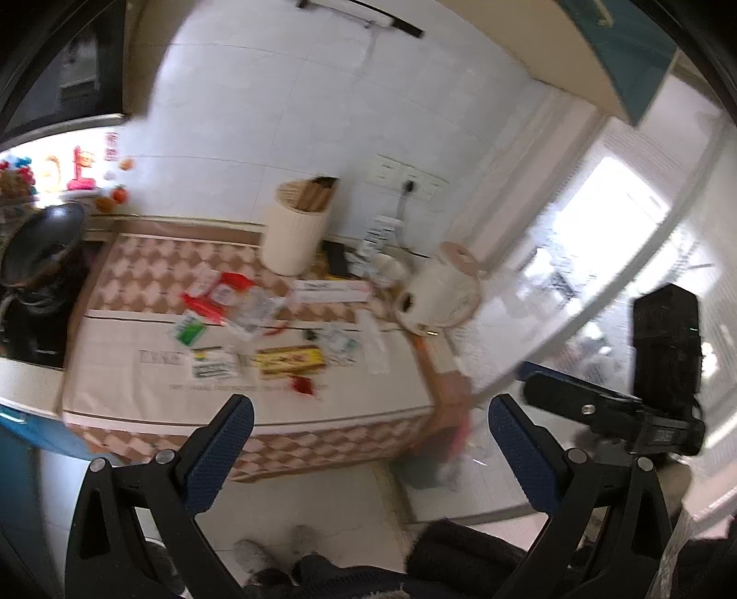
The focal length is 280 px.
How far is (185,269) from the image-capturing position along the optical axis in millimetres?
559

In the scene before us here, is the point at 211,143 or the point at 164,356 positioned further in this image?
the point at 211,143

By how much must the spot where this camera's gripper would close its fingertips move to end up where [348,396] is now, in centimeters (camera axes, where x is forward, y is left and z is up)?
(42.2, 3.8, -13.9)

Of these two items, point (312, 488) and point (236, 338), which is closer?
point (236, 338)

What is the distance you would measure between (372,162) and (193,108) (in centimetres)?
47.0

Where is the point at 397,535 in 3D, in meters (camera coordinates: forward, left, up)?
(0.958, -0.132, -1.015)

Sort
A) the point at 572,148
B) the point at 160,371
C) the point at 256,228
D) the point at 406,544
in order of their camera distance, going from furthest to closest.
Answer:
the point at 406,544 → the point at 256,228 → the point at 572,148 → the point at 160,371

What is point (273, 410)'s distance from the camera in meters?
0.46

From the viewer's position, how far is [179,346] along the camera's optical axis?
45.0 cm

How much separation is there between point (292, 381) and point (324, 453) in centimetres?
23.1

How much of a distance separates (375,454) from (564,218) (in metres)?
0.80

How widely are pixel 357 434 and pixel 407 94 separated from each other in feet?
2.58

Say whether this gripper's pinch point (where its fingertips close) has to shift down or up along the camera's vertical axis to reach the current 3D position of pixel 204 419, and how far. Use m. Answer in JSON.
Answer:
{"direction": "down", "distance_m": 0.151}

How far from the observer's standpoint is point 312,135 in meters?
0.55

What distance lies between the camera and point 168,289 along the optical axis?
0.51m

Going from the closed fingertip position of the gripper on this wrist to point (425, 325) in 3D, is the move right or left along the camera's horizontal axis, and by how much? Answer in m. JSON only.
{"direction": "right", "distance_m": 0.147}

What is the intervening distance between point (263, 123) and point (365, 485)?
1.35m

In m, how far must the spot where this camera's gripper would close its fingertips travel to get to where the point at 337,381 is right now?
0.45

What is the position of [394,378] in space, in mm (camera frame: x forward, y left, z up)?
(627, -60, -156)

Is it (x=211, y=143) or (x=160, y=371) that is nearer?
(x=160, y=371)

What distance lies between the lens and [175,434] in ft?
1.16

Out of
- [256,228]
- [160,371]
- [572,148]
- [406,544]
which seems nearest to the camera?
[160,371]

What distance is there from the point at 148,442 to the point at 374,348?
1.746 feet

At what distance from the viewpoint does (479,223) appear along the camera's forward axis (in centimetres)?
77.0

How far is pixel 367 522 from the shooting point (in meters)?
0.96

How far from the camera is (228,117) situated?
45.2 cm

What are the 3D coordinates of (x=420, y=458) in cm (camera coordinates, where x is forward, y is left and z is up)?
(101.0, -21.2, -59.7)
